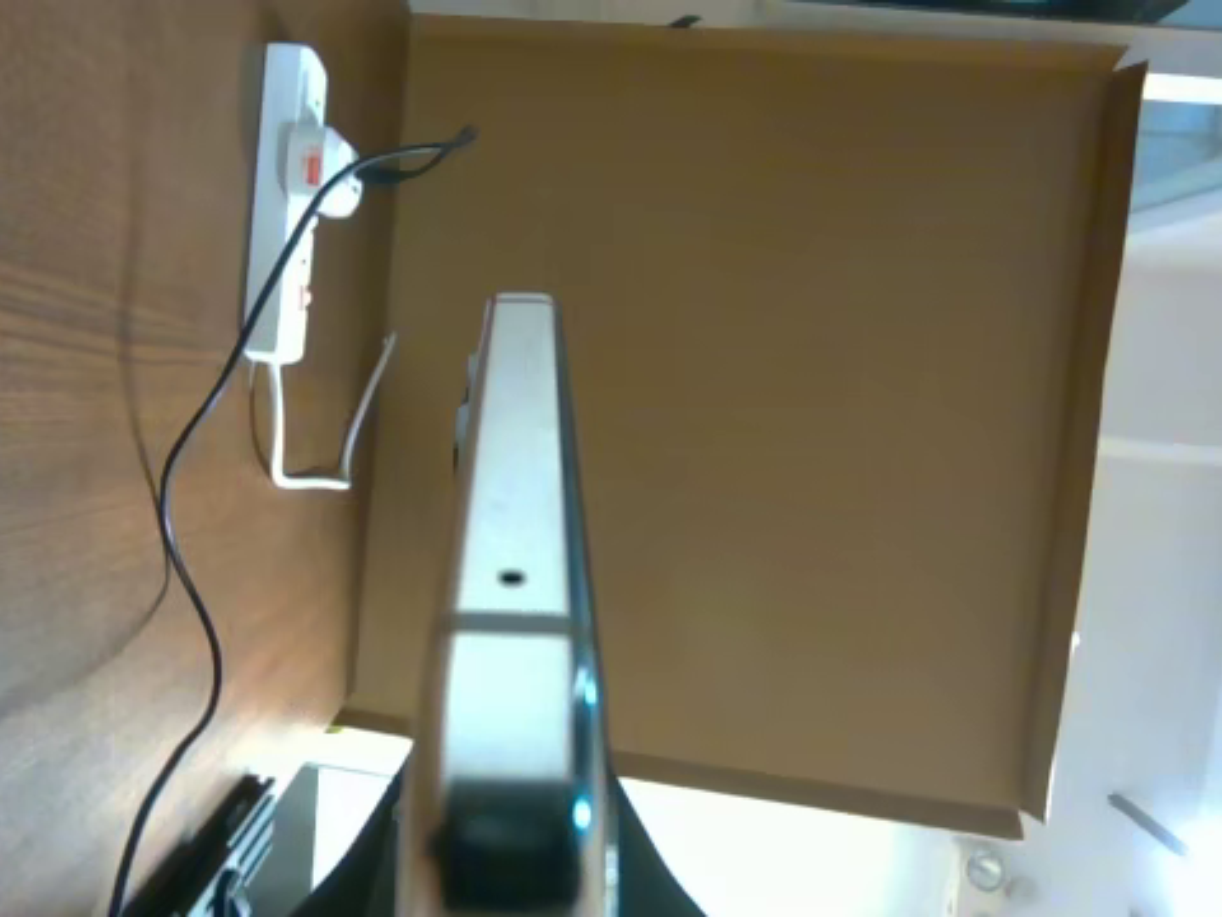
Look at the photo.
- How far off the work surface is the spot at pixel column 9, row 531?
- It's 0 millimeters up.
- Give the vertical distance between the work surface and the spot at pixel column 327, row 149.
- It's 52 millimeters up.
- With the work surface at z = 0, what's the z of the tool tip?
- I'd estimate 215 millimeters.
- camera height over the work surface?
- The camera is at 216 millimeters.
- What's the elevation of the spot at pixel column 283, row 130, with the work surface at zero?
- It's 17 millimeters up.
